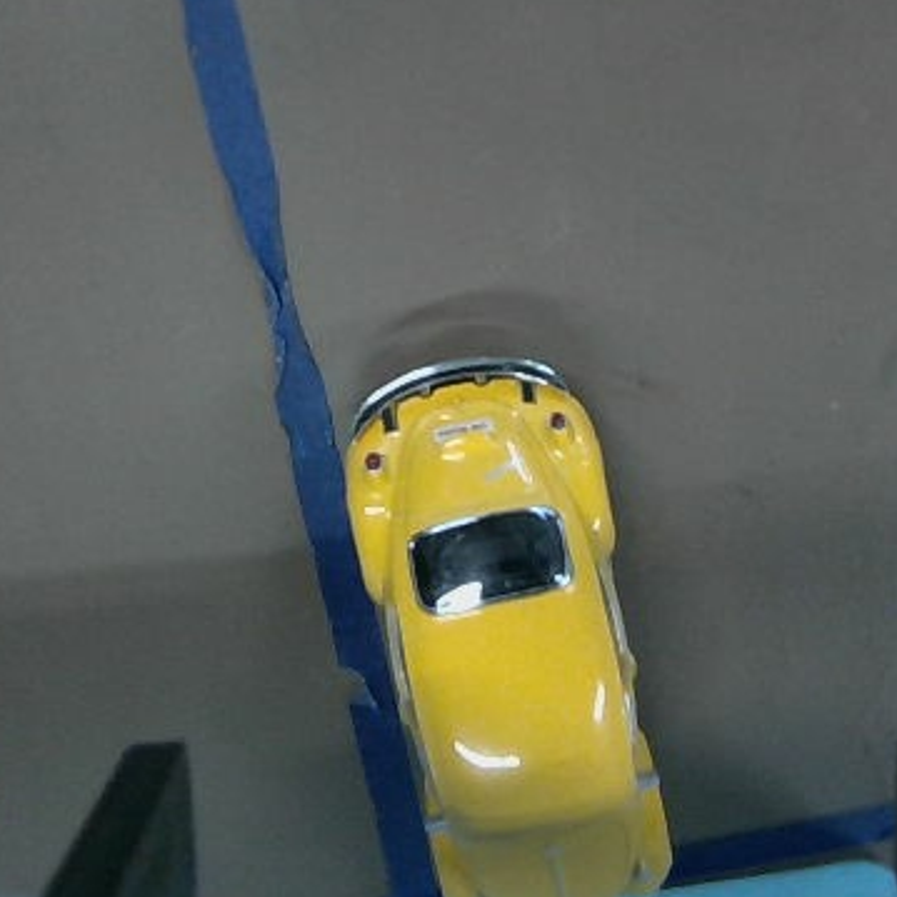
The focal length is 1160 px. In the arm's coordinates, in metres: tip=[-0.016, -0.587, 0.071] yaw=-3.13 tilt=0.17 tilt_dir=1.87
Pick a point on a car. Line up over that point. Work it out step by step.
Car: at (475, 470)
Going straight down, the gripper lands at: (509, 631)
Gap right in the image ~ -0.005 m
Gap up in the image ~ 0.024 m
Image right, in the arm's axes = (cos(yaw), sin(yaw)) = (cos(-3.13), sin(-3.13)) = (-1.000, -0.012)
Image up, in the arm's axes = (-sin(yaw), cos(yaw)) = (0.012, -1.000)
Move = gap right * image right + gap up * image up = -0.005 * (-1.000, -0.012) + 0.024 * (0.012, -1.000) = (0.005, -0.024) m
New position = tip + move = (-0.016, -0.587) + (0.005, -0.024) = (-0.011, -0.611) m
Length of the move = sqrt(0.005**2 + (-0.024)**2) = 0.025 m
Lined up to begin with (within 0.02 m)? 0.025 >= 0.02, so no
